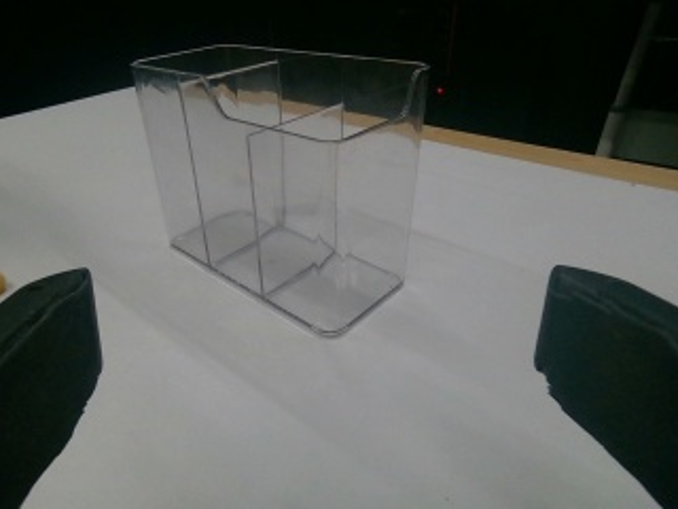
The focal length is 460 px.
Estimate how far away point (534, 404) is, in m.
0.163
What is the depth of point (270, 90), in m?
0.232
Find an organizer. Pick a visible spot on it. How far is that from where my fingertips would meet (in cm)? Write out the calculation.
Where the fingertips would meet: at (313, 281), depth ≈ 11.2 cm
Organizer: at (265, 145), depth ≈ 17.1 cm
Ahead = object depth - fingertip depth = 17.1 - 11.2 = 5.9 cm
Right of the fingertips ≈ -1.3 cm
Down from the fingertips ≈ -4.7 cm
Distance = sqrt(ahead^2 + right^2 + down^2) = sqrt(5.9^2 + (-1.3)^2 + (-4.7)^2) = 7.7 cm
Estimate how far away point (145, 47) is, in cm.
114.1
